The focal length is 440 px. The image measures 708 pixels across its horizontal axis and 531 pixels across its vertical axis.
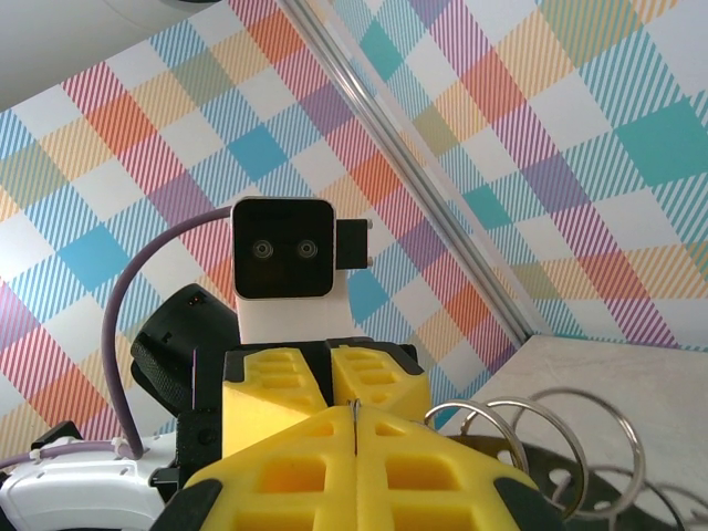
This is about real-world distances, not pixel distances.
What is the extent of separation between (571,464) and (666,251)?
31.4 centimetres

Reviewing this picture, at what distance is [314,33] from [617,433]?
2.869ft

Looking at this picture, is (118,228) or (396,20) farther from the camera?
(118,228)

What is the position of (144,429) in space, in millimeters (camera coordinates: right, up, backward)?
(-345, -275, -728)

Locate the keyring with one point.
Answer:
[575,477]

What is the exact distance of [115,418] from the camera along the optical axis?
74.2cm

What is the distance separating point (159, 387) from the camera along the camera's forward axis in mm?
243

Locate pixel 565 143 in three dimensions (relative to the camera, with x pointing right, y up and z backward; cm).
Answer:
(30.4, 17.3, -60.4)

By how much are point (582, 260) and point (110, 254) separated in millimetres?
808

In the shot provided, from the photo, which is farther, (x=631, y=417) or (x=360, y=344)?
(x=631, y=417)

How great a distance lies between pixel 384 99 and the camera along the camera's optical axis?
874 mm

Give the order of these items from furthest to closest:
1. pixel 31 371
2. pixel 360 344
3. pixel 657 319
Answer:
pixel 31 371 → pixel 657 319 → pixel 360 344

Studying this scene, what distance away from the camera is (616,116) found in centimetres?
52.3

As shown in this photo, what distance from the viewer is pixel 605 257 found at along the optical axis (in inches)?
26.36

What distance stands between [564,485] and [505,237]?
44.1 cm

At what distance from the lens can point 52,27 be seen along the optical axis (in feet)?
2.655

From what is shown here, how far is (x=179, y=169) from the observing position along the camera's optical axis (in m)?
0.807

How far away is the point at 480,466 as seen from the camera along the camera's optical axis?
0.066m
